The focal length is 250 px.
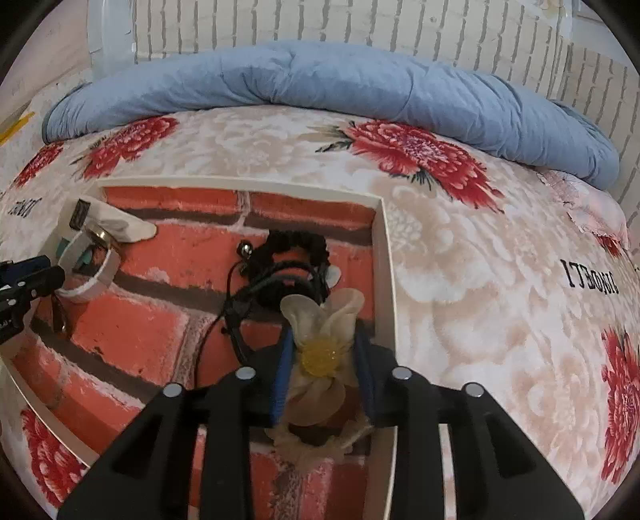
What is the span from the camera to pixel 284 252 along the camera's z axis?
0.188m

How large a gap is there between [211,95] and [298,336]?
540 mm

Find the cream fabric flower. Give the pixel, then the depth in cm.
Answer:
[320, 344], 10.5 cm

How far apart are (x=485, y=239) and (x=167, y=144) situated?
0.475 metres

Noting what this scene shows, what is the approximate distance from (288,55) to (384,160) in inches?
13.76

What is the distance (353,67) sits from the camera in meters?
0.378

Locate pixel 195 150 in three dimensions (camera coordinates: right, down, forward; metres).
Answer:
(-0.182, -0.162, 0.297)

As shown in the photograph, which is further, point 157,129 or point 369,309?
point 157,129

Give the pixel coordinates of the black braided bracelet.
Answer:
[295,248]

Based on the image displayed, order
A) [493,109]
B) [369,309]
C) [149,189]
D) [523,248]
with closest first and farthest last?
[369,309], [149,189], [523,248], [493,109]

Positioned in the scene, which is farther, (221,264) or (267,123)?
(267,123)

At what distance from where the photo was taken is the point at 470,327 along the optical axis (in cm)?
15.5

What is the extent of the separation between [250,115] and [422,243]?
0.395 m

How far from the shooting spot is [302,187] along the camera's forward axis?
0.655ft

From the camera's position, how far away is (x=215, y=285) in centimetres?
16.6

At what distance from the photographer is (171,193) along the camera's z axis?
20.8 centimetres

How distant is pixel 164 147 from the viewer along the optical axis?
309 millimetres

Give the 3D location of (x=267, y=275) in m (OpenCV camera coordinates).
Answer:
(-0.033, 0.008, 0.149)

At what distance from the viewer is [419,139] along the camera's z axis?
38.6cm
